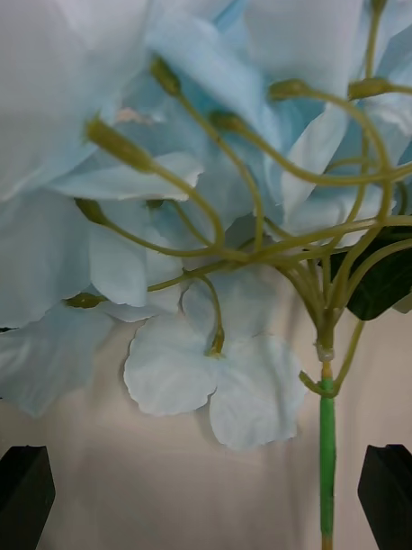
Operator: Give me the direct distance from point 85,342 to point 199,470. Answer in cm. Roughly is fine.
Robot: 6
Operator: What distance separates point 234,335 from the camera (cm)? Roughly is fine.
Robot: 13
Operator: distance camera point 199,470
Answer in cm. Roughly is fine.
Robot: 12
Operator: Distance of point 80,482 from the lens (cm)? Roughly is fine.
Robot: 12
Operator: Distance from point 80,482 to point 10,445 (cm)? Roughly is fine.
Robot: 3
